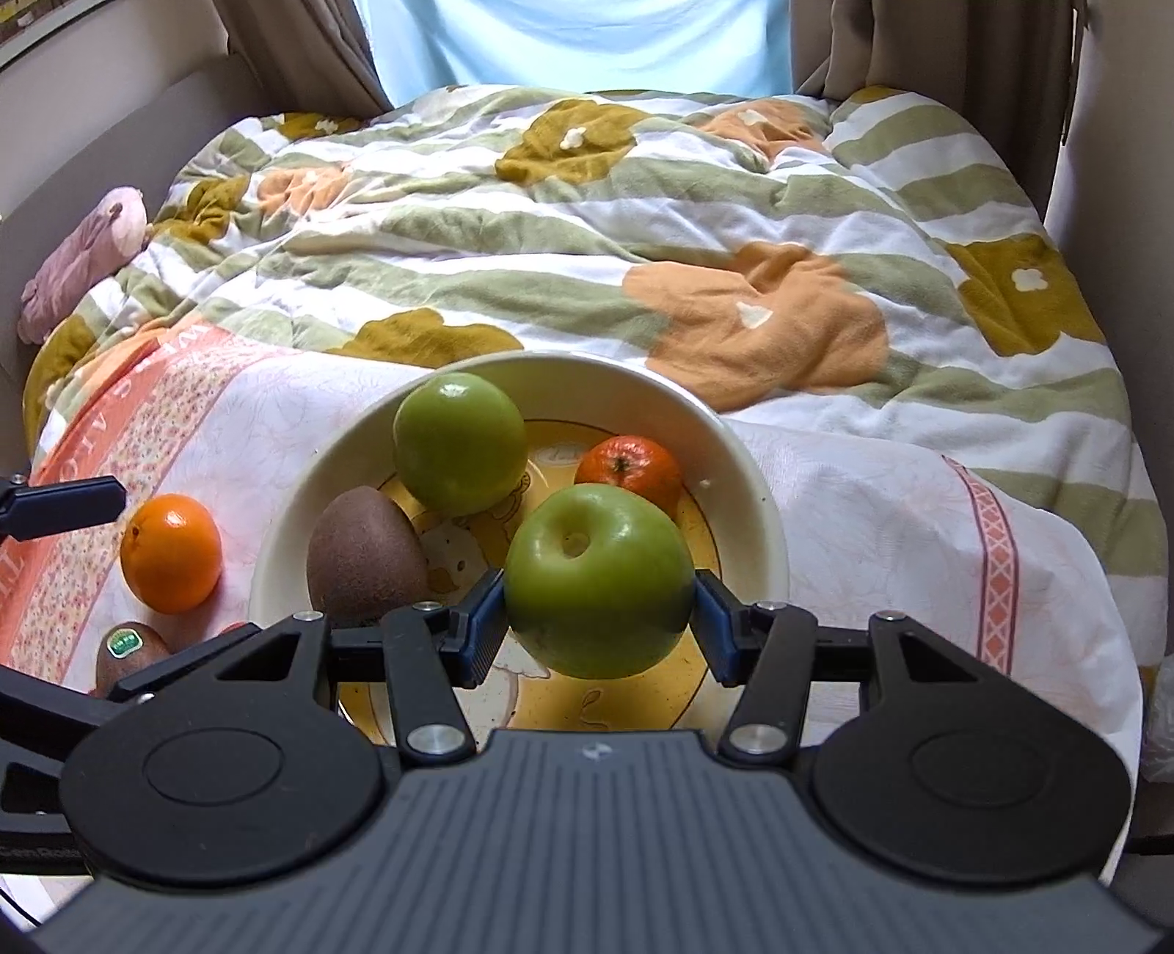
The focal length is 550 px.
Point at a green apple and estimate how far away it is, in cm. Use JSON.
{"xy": [459, 445], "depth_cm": 19.7}
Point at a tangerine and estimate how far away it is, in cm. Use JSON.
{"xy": [632, 467], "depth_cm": 19.3}
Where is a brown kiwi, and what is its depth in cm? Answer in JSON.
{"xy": [364, 562], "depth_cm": 17.8}
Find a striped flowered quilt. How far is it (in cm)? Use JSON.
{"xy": [661, 243], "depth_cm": 62.4}
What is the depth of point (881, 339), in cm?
48.0
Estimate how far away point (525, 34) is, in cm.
110.2
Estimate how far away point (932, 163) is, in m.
0.63
